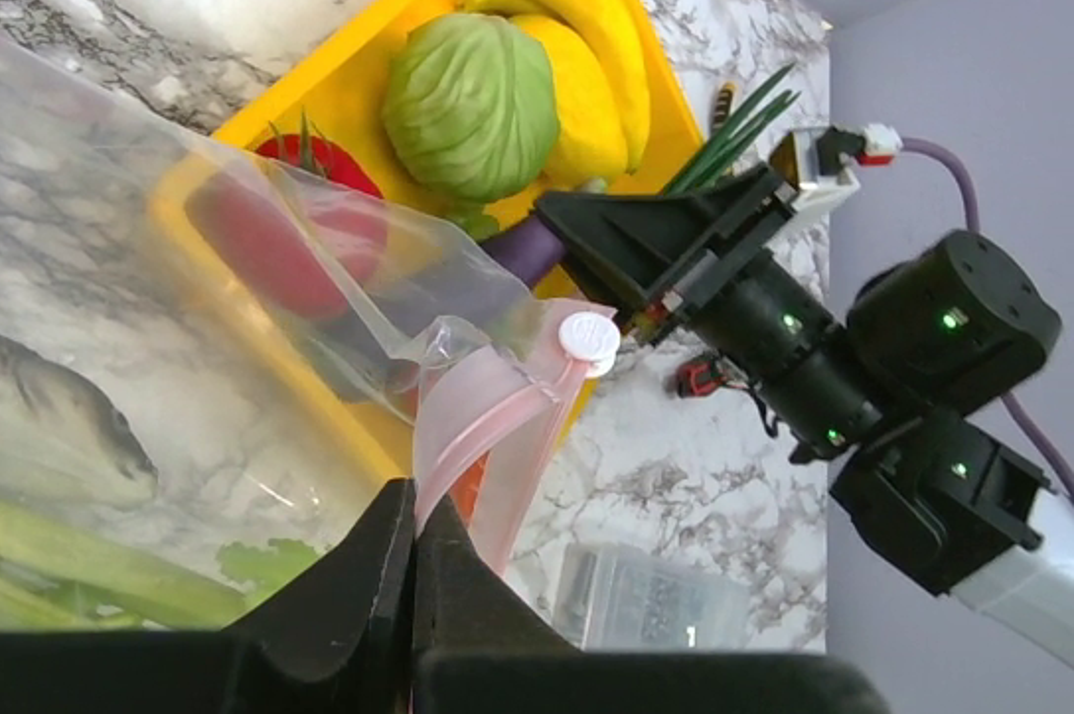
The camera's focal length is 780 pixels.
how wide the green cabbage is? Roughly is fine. 92 mm
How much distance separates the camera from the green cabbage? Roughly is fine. 386 mm
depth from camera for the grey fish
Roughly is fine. 340 mm
